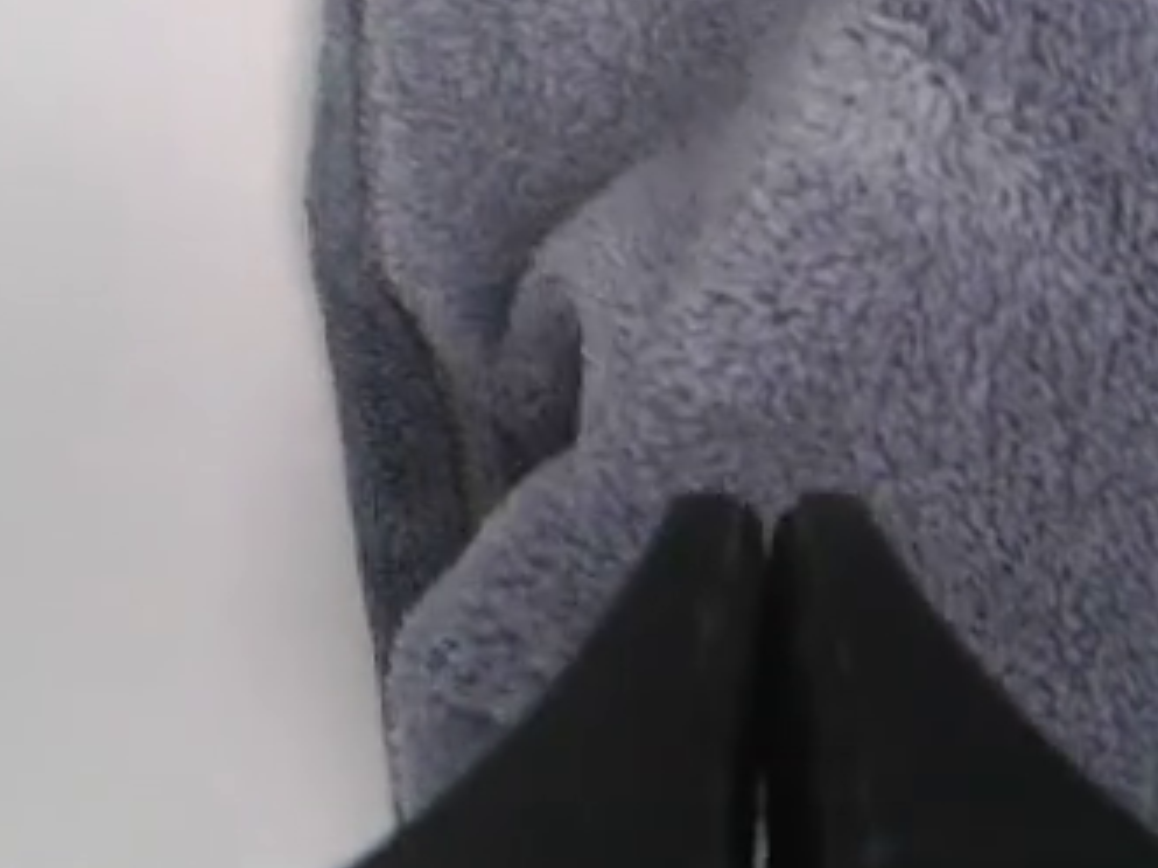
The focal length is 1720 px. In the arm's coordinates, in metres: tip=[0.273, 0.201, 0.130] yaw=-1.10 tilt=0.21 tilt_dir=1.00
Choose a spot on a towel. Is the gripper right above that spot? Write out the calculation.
Towel: at (1107, 15)
Spot straight below the gripper: (807, 467)
Gap right in the image ≈ 0.028 m
Gap up in the image ≈ 0.046 m
Image right, in the arm's axes = (cos(yaw), sin(yaw)) = (cos(-1.10), sin(-1.10)) = (0.454, -0.891)
Image up, in the arm's axes = (-sin(yaw), cos(yaw)) = (0.891, 0.454)
Move = gap right × image right + gap up × image up = 0.028 × (0.454, -0.891) + 0.046 × (0.891, 0.454) = (0.054, -0.004) m
Goal = tip + move = (0.273, 0.201) + (0.054, -0.004) = (0.327, 0.197) m
Distance to move = √(0.054² + (-0.004)²) = 0.054 m
Lined up (within 0.02 m)? 0.054 ≥ 0.02, so no
